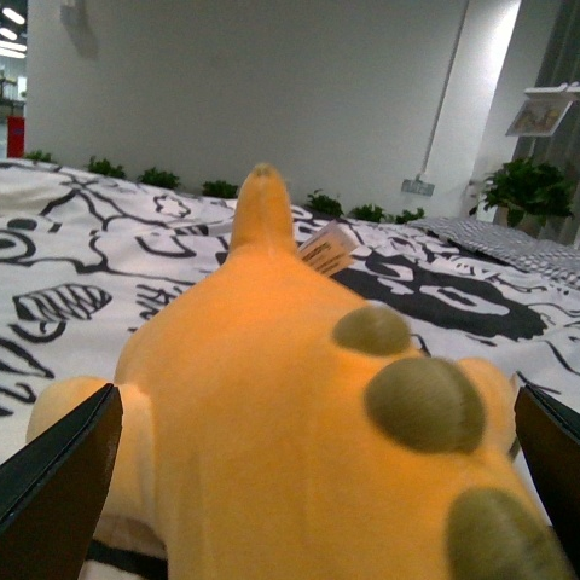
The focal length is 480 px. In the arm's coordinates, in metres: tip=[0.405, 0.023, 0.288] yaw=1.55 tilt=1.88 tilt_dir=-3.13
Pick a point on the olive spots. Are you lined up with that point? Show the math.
Olive spots: at (427, 405)
Spot straight below the gripper: (313, 402)
Gap right in the image: about 0.017 m
Gap up in the image: about -0.017 m
Image right, in the arm's axes = (cos(yaw), sin(yaw)) = (cos(1.55), sin(1.55)) = (0.021, 1.000)
Image up, in the arm's axes = (-sin(yaw), cos(yaw)) = (-1.000, 0.021)
Move = gap right * image right + gap up * image up = 0.017 * (0.021, 1.000) + (-0.017) * (-1.000, 0.021) = (0.017, 0.017) m
New position = tip + move = (0.405, 0.023) + (0.017, 0.017) = (0.422, 0.040) m
Length of the move = sqrt(0.017^2 + 0.017^2) = 0.024 m
Lined up (within 0.02 m)? 0.024 >= 0.02, so no
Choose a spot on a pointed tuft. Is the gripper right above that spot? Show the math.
Pointed tuft: at (264, 207)
Spot straight below the gripper: (313, 402)
Gap right in the image: about -0.018 m
Gap up in the image: about 0.149 m
Image right, in the arm's axes = (cos(yaw), sin(yaw)) = (cos(1.55), sin(1.55)) = (0.021, 1.000)
Image up, in the arm's axes = (-sin(yaw), cos(yaw)) = (-1.000, 0.021)
Move = gap right * image right + gap up * image up = -0.018 * (0.021, 1.000) + 0.149 * (-1.000, 0.021) = (-0.149, -0.015) m
New position = tip + move = (0.405, 0.023) + (-0.149, -0.015) = (0.256, 0.008) m
Length of the move = sqrt((-0.149)^2 + (-0.015)^2) = 0.150 m
Lined up (within 0.02 m)? 0.150 >= 0.02, so no
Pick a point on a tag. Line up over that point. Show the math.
Tag: at (326, 247)
Spot straight below the gripper: (313, 402)
Gap right in the image: about 0.019 m
Gap up in the image: about 0.164 m
Image right, in the arm's axes = (cos(yaw), sin(yaw)) = (cos(1.55), sin(1.55)) = (0.021, 1.000)
Image up, in the arm's axes = (-sin(yaw), cos(yaw)) = (-1.000, 0.021)
Move = gap right * image right + gap up * image up = 0.019 * (0.021, 1.000) + 0.164 * (-1.000, 0.021) = (-0.164, 0.022) m
New position = tip + move = (0.405, 0.023) + (-0.164, 0.022) = (0.241, 0.045) m
Length of the move = sqrt((-0.164)^2 + 0.022^2) = 0.165 m
Lined up before the move (within 0.02 m)? 0.165 >= 0.02, so no
